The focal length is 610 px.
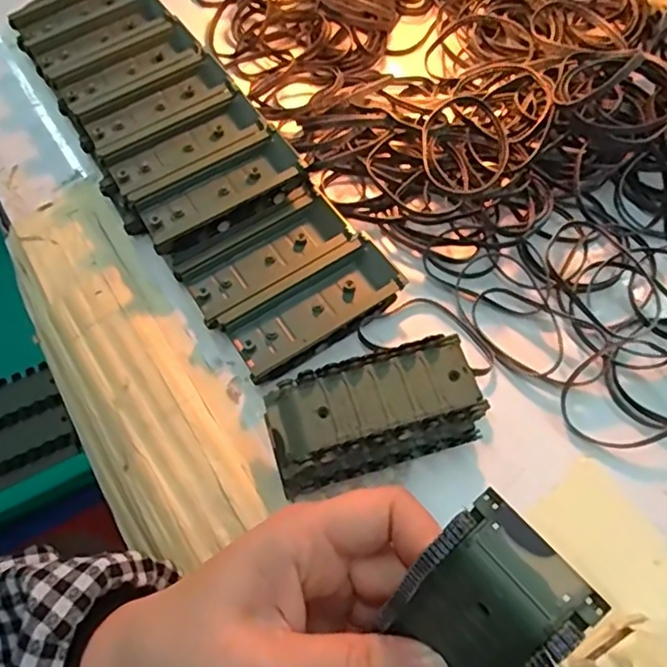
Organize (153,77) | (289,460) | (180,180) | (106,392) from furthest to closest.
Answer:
(153,77)
(180,180)
(106,392)
(289,460)

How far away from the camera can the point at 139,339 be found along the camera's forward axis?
13.21 inches

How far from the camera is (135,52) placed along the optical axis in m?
0.418

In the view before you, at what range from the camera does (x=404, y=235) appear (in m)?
0.365

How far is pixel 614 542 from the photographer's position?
0.949 ft

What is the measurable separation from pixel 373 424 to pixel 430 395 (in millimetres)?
31

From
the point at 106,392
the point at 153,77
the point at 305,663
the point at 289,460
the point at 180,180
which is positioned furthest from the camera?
the point at 153,77

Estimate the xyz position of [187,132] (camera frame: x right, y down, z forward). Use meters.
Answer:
(-0.093, -0.128, 0.382)

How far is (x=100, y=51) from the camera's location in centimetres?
41.7

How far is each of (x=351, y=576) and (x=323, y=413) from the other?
82 millimetres

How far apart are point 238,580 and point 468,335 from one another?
0.190m

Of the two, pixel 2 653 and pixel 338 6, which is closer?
pixel 2 653

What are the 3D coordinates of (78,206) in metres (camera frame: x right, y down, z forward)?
(-0.167, -0.083, 0.391)

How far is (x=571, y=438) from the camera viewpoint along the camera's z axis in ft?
1.021

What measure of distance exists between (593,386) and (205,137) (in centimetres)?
26.9

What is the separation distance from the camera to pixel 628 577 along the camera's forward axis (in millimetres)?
282

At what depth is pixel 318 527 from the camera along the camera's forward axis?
0.215 metres

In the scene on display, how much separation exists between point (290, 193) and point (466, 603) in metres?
0.250

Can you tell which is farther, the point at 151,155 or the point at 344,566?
the point at 151,155

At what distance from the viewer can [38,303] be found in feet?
1.184

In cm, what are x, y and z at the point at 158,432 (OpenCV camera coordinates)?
(-9.0, 5.0, 31.3)

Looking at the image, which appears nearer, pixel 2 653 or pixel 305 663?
pixel 305 663

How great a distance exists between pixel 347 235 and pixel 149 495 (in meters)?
0.175
